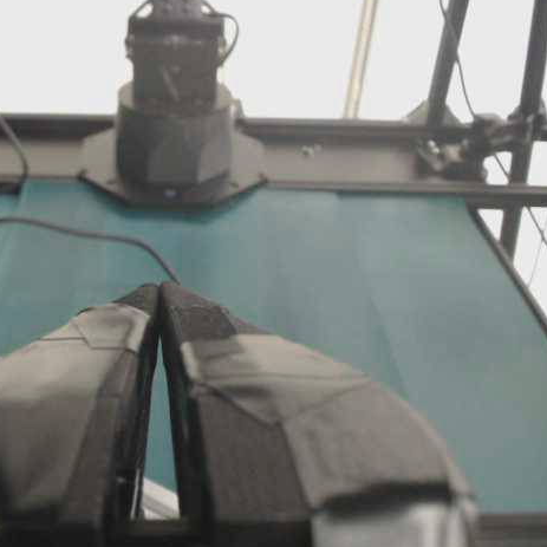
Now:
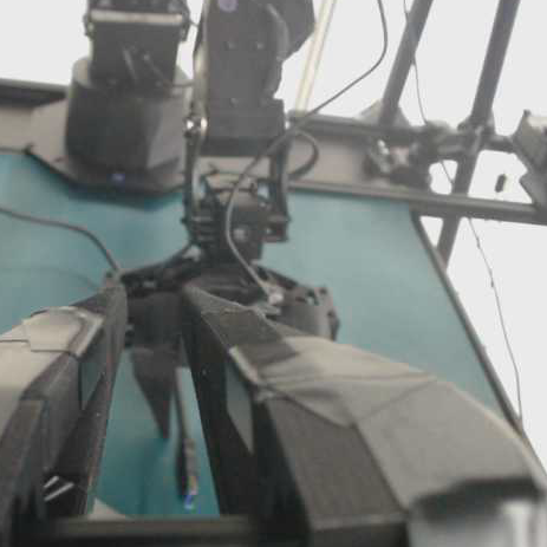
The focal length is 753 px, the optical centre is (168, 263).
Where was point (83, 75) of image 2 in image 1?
[128, 97]
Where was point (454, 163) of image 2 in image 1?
[508, 154]
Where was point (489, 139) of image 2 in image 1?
[543, 129]
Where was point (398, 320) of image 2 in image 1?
[464, 309]
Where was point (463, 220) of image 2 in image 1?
[523, 210]
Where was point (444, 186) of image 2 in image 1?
[500, 178]
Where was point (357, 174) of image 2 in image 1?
[409, 174]
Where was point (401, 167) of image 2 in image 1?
[453, 163]
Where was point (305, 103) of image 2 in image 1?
[351, 120]
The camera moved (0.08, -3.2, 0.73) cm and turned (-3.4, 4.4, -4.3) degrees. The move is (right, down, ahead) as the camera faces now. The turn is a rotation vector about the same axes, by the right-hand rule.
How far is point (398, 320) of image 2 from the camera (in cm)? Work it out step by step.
Same point in image 1: (464, 309)
Lens distortion: small
Without the rotation = (464, 309) rotated by (3.4, -4.4, 4.3) degrees = (396, 283)
Shift in y = 283 - 320 = -37 px
Pixels from centre = 283 - 263 = 20 px
Depth = (focal length * move down - pixels from centre * move ahead) / shift = (753 * (-3.2) - 20 * 0.73) / (-37) = (-2409.6 - 14.6) / (-37) = -2424.2 / (-37) = 65.5 cm
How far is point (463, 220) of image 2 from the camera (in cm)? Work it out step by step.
Same point in image 1: (523, 210)
Lens distortion: small
Without the rotation = (523, 210) rotated by (3.4, -4.4, 4.3) degrees = (461, 191)
Shift in y = 191 - 220 = -29 px
Pixels from centre = 191 - 263 = -72 px
Depth = (focal length * move down - pixels from centre * move ahead) / shift = (753 * (-3.2) - (-72) * 0.73) / (-29) = (-2409.6 - (-52.56)) / (-29) = -2357.04 / (-29) = 81.3 cm
